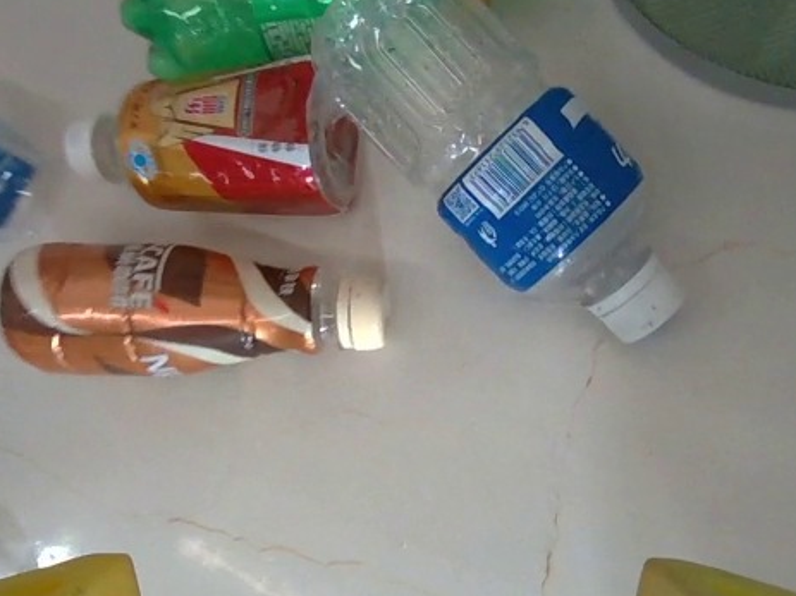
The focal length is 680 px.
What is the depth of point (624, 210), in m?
0.230
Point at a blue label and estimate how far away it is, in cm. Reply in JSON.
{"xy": [544, 186], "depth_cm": 22.3}
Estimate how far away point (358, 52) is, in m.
0.230
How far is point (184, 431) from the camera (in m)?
0.321
